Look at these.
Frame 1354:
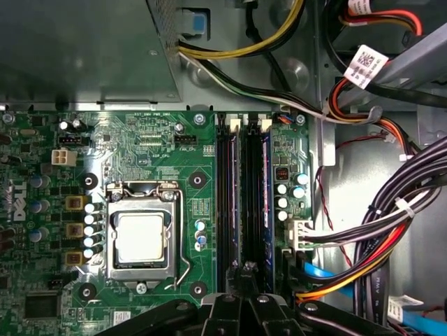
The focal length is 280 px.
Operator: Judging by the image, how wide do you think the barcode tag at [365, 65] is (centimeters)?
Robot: 1.3 cm
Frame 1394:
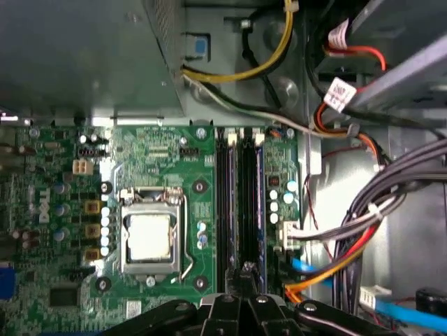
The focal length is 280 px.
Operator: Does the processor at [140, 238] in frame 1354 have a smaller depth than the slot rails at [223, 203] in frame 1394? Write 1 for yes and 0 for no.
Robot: 1
